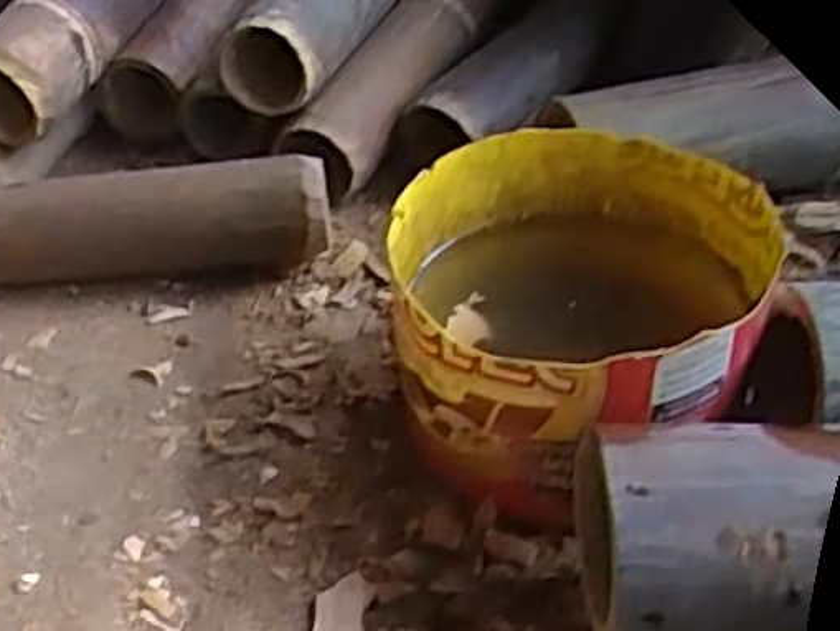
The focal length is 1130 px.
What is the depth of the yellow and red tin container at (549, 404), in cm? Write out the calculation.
Opposite edges: (385, 246), (787, 246)
Physical size ~ 17.2 cm
Apparent size = 787 - 385 = 402 px
Distance = focal length * physical size / apparent size = 1130 * 17.2 / 402 = 48.3 cm
